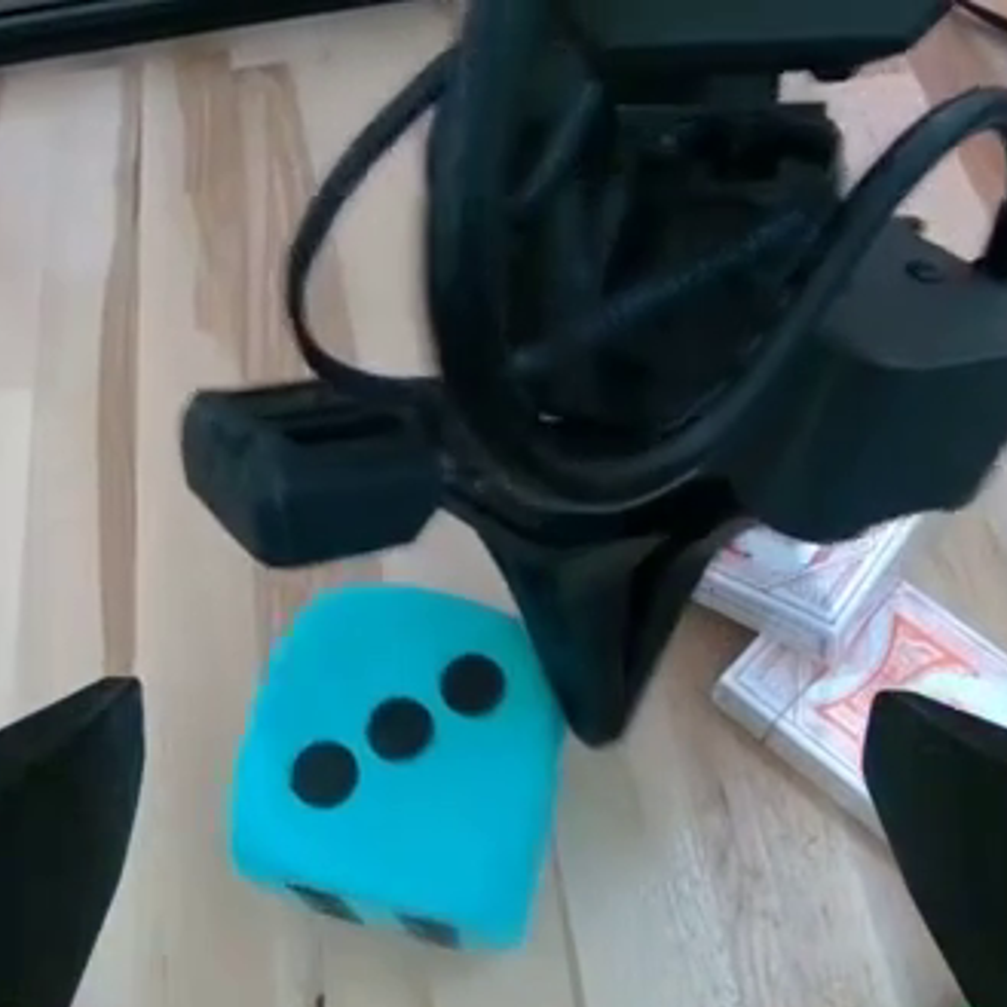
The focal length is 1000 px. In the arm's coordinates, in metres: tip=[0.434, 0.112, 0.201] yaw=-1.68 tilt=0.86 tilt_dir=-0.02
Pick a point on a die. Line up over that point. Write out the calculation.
Die: pixel (405, 729)
Where the gripper would land: (524, 924)
Offset right in the image ≈ -0.027 m
Offset up in the image ≈ 0.045 m
Image right, in the arm's axes = (cos(yaw), sin(yaw)) = (cos(-1.68), sin(-1.68)) = (-0.109, -0.994)
Image up, in the arm's axes = (-sin(yaw), cos(yaw)) = (0.994, -0.109)
Move = offset right · image right + offset up · image up = -0.027 · (-0.109, -0.994) + 0.045 · (0.994, -0.109) = (0.048, 0.022) m
Target = tip + move = (0.434, 0.112) + (0.048, 0.022) = (0.482, 0.134) m
Length of the move = √(0.048² + 0.022²) = 0.053 m
Lined up to begin with (within 0.02 m)? 0.053 ≥ 0.02, so no
